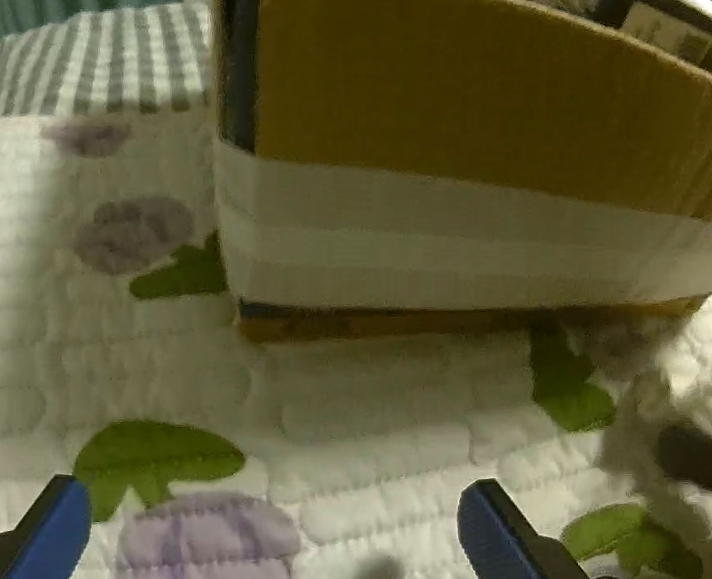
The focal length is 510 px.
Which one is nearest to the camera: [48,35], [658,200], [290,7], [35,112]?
[290,7]

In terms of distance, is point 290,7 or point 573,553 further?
point 573,553

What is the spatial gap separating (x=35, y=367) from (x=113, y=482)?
0.04m

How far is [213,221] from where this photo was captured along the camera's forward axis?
0.17m

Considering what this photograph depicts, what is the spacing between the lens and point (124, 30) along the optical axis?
28.5cm

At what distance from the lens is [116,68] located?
0.799 feet

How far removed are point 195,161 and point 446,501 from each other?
156mm

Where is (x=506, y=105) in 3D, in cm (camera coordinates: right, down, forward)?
(2.9, -3.4, 8.8)

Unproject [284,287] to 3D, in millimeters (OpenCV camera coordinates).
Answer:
(-17, -1, 121)

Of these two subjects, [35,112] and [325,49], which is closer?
[325,49]

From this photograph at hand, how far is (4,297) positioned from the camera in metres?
0.14

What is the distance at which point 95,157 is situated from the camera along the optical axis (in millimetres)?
184

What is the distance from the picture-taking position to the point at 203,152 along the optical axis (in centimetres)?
20.0

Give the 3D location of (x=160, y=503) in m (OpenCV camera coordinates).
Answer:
(-0.047, 0.053, 0.110)

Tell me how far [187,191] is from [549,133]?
0.441 ft

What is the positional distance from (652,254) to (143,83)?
0.791 feet

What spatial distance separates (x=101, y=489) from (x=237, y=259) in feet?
0.22

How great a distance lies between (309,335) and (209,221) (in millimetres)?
60

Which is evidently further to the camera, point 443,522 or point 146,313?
point 146,313

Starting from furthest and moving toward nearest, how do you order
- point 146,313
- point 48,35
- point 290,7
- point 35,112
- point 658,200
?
point 48,35, point 35,112, point 146,313, point 658,200, point 290,7

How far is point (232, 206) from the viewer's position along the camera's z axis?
10.3 centimetres

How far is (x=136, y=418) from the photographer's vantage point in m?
0.12

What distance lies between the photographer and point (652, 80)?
85 mm
